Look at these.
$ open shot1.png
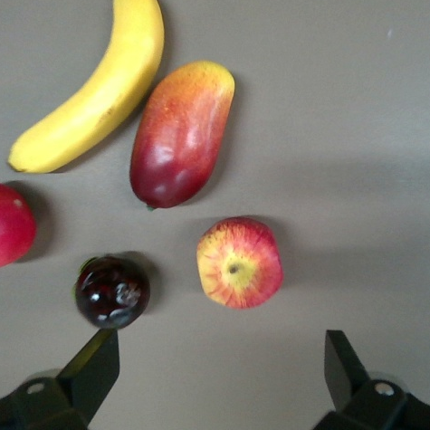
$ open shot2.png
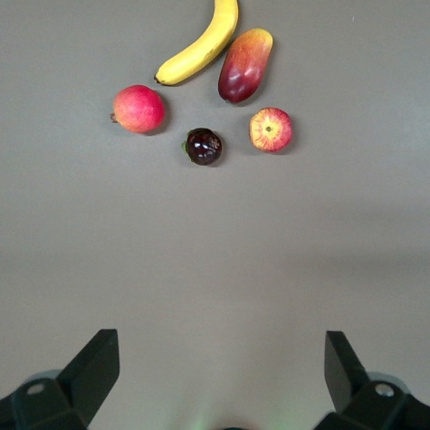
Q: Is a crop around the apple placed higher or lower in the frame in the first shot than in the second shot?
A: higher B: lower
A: B
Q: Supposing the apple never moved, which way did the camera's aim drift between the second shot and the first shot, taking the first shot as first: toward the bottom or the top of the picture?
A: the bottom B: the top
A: A
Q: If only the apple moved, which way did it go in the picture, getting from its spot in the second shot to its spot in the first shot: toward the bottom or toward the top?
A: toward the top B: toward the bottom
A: B
